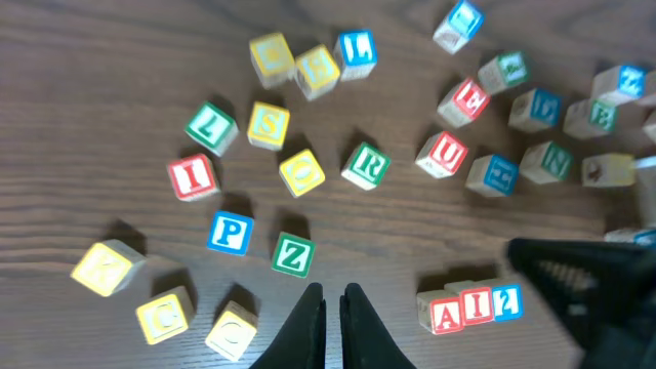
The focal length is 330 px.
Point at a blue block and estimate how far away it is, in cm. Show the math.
Pixel: (231, 232)
Endpoints: (211, 228), (249, 238)
Apparent size = √((249 − 211)² + (238 − 228)²) = 39 px
Physical size ≈ 3.0 cm
Distance from the camera = focal length × physical size / apparent size = 330 × 3.0 / 39 = 25.4 cm
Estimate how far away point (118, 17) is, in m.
0.292
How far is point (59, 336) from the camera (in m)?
0.262
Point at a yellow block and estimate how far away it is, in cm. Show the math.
Pixel: (301, 173)
Endpoints: (291, 156), (311, 189)
Apparent size = √((311 − 291)² + (189 − 156)²) = 39 px
Physical size ≈ 3.2 cm
Distance from the camera = focal length × physical size / apparent size = 330 × 3.2 / 39 = 27.1 cm
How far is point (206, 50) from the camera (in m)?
0.303
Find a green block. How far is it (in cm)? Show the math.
Pixel: (294, 250)
Endpoints: (288, 273), (299, 237)
Apparent size = √((299 − 288)² + (273 − 237)²) = 38 px
Physical size ≈ 3.0 cm
Distance from the camera = focal length × physical size / apparent size = 330 × 3.0 / 38 = 26.1 cm
